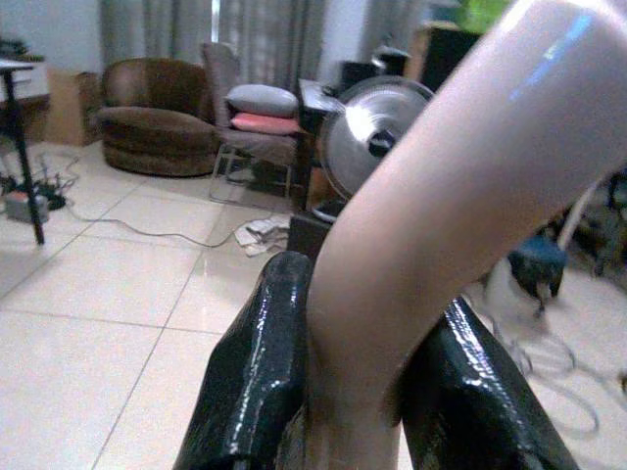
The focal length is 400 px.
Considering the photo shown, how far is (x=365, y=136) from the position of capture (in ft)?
3.915

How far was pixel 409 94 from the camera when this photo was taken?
44.44 inches

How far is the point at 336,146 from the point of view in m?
1.204

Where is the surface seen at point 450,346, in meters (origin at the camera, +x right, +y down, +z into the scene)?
(0.022, 0.018, 0.062)

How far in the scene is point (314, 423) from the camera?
0.074m

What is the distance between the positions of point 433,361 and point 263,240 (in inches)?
60.59

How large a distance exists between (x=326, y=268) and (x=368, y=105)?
1.187 meters

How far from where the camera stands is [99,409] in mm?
885

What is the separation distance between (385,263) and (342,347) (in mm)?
16

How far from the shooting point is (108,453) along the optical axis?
81.5 centimetres

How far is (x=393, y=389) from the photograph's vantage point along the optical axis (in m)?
0.067

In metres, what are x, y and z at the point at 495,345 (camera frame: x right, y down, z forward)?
(0.030, 0.019, 0.065)

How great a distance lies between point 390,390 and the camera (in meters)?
0.067

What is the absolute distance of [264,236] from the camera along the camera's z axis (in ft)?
5.189

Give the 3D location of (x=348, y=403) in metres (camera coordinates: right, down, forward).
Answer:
(0.006, 0.030, 0.068)
